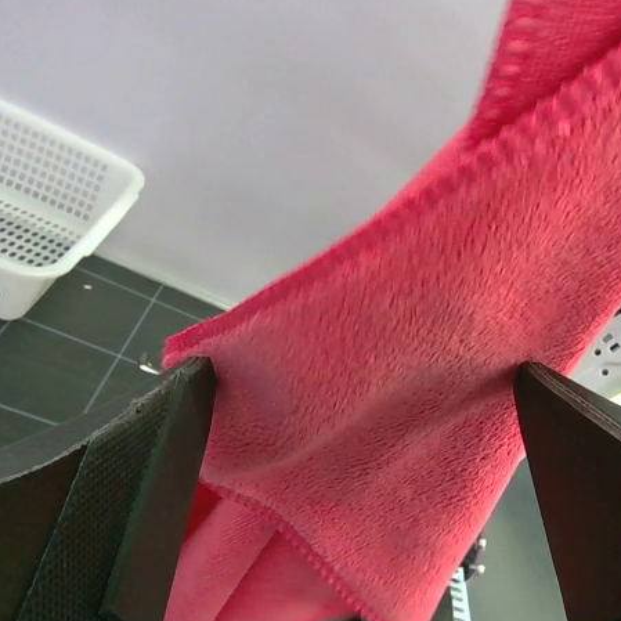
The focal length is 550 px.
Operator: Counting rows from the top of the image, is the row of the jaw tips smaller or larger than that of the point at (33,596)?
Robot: smaller
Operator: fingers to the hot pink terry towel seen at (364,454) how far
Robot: about 0.023 m
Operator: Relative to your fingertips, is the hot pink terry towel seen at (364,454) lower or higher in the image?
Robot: lower
